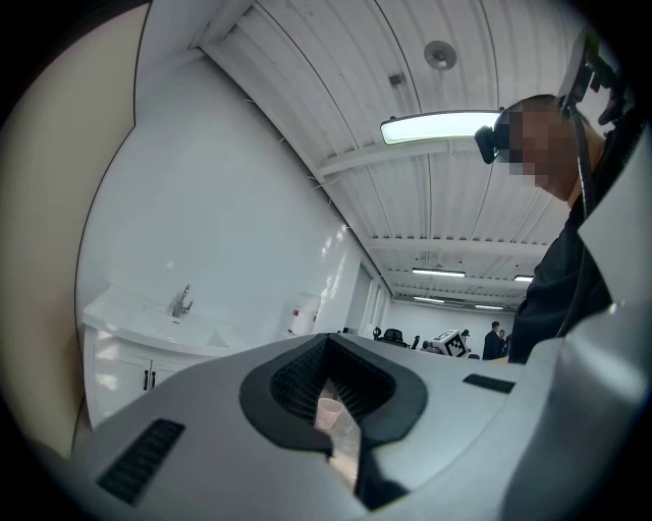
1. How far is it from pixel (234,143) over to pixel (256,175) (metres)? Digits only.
0.37
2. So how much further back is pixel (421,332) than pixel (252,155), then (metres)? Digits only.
2.86
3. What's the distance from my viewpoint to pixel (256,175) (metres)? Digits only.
1.34
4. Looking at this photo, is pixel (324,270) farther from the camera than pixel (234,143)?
yes
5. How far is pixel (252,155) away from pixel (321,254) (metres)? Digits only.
1.54
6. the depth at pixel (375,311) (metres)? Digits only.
4.38
